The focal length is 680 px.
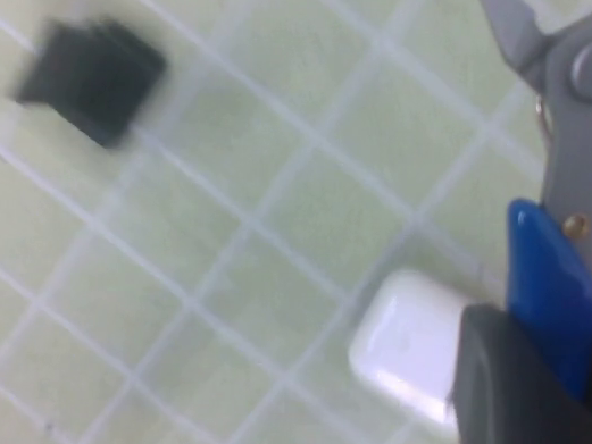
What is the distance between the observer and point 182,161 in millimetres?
276

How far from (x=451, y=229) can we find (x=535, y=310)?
17.1 centimetres

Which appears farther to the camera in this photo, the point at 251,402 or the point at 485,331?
the point at 251,402

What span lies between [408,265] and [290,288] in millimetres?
49

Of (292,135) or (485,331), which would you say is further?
(292,135)

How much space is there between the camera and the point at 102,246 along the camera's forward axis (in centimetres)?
28.1

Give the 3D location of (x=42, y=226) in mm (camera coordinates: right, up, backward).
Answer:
(-105, -2, -281)

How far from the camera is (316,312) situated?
0.919 feet

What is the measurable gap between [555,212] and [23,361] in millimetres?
245

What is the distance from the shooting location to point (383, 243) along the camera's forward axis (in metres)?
0.276

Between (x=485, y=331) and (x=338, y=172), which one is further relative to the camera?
(x=338, y=172)

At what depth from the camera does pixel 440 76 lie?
0.267 meters

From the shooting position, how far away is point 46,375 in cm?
28.8

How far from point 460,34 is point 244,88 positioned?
0.280 feet

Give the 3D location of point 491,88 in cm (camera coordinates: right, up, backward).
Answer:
(7.5, 5.2, -26.7)

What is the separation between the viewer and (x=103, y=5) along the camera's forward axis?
269mm

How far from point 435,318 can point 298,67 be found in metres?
0.111

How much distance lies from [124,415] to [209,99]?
137 mm

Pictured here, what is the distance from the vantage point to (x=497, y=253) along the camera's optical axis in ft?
0.900

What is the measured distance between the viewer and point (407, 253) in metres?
0.276

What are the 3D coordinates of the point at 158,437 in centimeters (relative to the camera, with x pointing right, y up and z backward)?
(-5.8, -9.1, -28.8)
